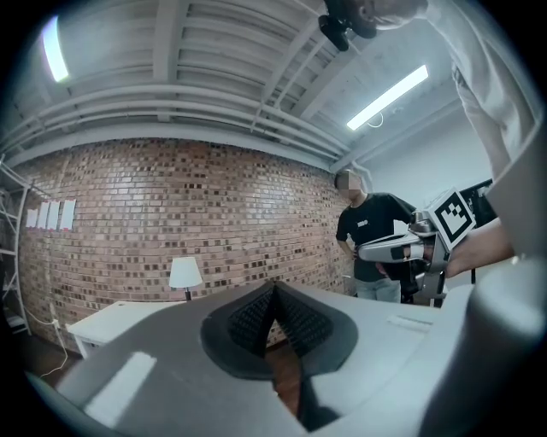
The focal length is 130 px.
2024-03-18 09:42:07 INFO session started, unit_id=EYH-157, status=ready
<question>How far is the spot at pixel (186, 201) from me, looking through this camera?</question>
<answer>The camera is 1.043 m from the spot at pixel (186, 201).</answer>
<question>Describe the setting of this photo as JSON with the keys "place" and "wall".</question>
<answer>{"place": "indoor room", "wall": "brick"}</answer>
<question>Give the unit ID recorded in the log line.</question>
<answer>EYH-157</answer>
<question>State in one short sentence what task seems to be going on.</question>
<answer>People seem to be handling or testing hand-held gripper devices in a room, but no specific task is clear.</answer>
<question>Along the viewing direction, how far away is the spot at pixel (293, 170)?</question>
<answer>Around 1.825 m.</answer>
<question>Guess how far the lamp at (185, 274) is from the lens.</question>
<answer>About 0.649 m from the camera.</answer>
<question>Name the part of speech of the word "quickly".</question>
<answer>Adverb</answer>
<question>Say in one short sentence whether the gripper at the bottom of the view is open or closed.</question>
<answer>The gripper's fingers meet at their tips, so it looks closed.</answer>
